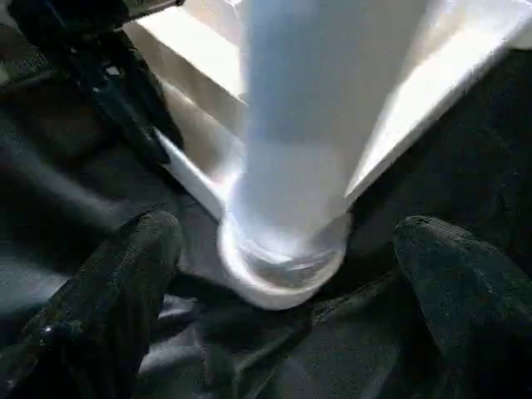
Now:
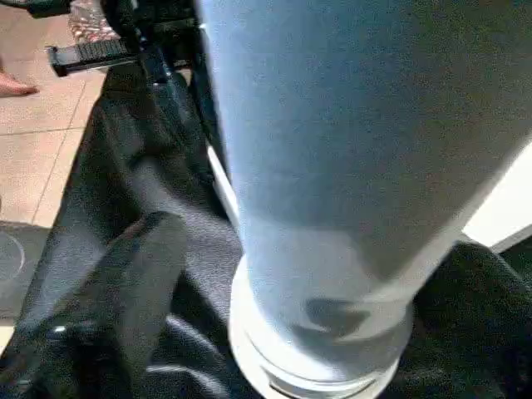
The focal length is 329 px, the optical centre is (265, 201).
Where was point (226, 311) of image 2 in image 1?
hidden
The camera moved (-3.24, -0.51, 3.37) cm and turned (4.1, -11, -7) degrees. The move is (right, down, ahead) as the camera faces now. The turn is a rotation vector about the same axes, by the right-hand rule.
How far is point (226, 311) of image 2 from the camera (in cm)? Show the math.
Match in image 1: hidden, so can't triangulate
Depth by eye ≈ 16.0 cm
